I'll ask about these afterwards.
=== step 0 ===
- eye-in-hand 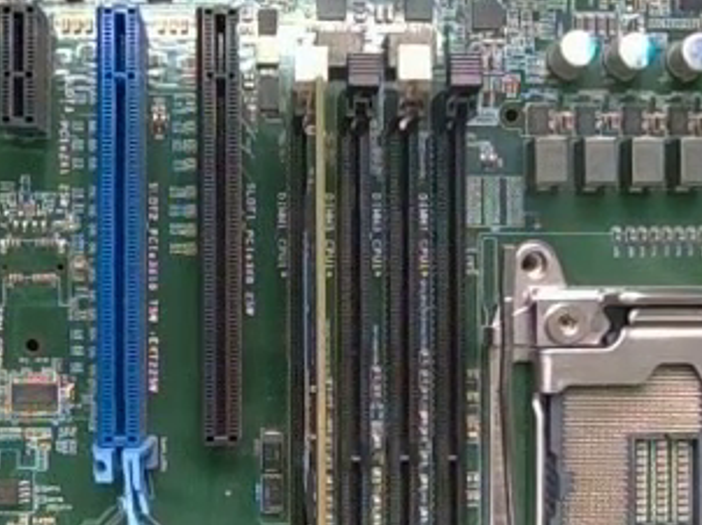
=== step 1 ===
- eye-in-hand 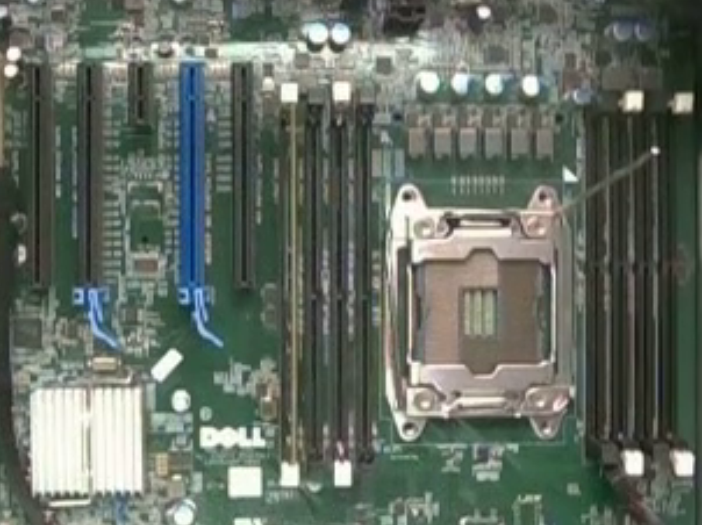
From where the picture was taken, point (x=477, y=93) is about 37.9 cm away.
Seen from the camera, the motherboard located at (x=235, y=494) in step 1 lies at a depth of 36.5 cm.
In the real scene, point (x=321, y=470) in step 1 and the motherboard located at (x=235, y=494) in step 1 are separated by 3.6 cm, point to point.
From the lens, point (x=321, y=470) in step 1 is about 36.5 cm away.
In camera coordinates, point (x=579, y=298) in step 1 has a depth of 38.3 cm.
